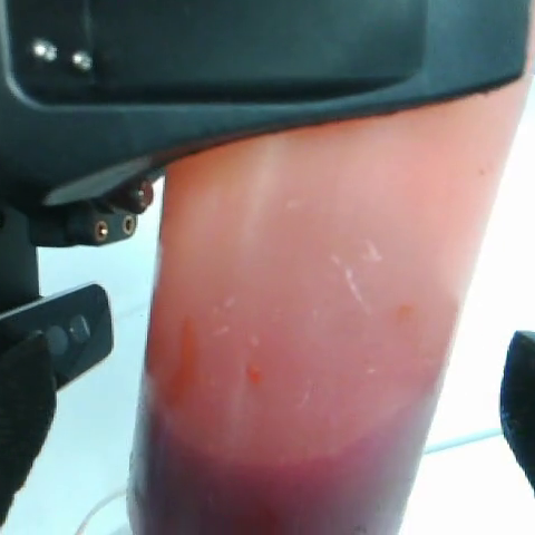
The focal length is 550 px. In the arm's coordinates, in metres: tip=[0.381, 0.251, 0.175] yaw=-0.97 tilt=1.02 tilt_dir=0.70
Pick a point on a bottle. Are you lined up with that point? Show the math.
Bottle: pixel (312, 333)
Going straight down, the gripper lands at: (274, 398)
Offset right in the picture ≈ 0.010 m
Offset up in the picture ≈ -0.002 m
Picture right, in the arm's axes = (cos(yaw), sin(yaw)) = (cos(-0.97), sin(-0.97)) = (0.565, -0.825)
Picture up, in the arm's axes = (-sin(yaw), cos(yaw)) = (0.825, 0.565)
Move = offset right * picture right + offset up * picture up = 0.010 * (0.565, -0.825) + (-0.002) * (0.825, 0.565) = (0.004, -0.009) m
Target = tip + move = (0.381, 0.251) + (0.004, -0.009) = (0.385, 0.242) m
Distance to move = sqrt(0.004^2 + (-0.009)^2) = 0.010 m
Lined up (within 0.02 m)? 0.010 < 0.02, so yes
